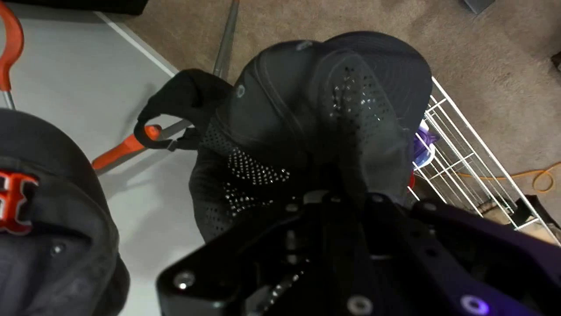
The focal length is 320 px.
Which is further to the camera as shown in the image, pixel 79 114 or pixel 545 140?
pixel 545 140

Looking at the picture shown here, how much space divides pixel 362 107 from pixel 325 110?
0.02 m

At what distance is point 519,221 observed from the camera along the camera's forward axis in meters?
0.80

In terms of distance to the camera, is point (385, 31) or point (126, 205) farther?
point (385, 31)

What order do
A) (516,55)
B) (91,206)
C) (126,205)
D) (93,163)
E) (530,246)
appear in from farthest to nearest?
1. (516,55)
2. (126,205)
3. (93,163)
4. (91,206)
5. (530,246)

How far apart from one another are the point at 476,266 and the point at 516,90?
5.154 feet

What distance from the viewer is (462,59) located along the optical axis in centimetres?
135.1

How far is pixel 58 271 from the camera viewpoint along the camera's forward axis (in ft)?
0.69

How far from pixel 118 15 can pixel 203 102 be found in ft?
4.43

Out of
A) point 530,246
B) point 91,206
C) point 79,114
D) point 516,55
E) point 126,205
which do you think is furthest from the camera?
point 516,55

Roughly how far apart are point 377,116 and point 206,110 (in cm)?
36.8

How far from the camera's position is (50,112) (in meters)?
0.90

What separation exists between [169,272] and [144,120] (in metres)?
0.41

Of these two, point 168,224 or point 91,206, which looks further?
point 168,224

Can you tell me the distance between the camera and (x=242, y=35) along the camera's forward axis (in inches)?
58.34

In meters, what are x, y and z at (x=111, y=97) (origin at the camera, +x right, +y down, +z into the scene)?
(-0.602, -0.214, 1.132)

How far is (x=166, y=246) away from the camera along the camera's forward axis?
32.68 inches

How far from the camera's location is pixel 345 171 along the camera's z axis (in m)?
0.15

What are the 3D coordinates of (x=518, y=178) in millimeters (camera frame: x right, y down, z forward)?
(1061, 91, 1445)

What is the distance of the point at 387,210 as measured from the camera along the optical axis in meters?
0.12

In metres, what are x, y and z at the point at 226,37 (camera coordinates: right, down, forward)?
(-0.230, -0.498, 1.328)

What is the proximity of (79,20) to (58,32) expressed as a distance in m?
0.21

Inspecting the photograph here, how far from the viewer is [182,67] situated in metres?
1.60
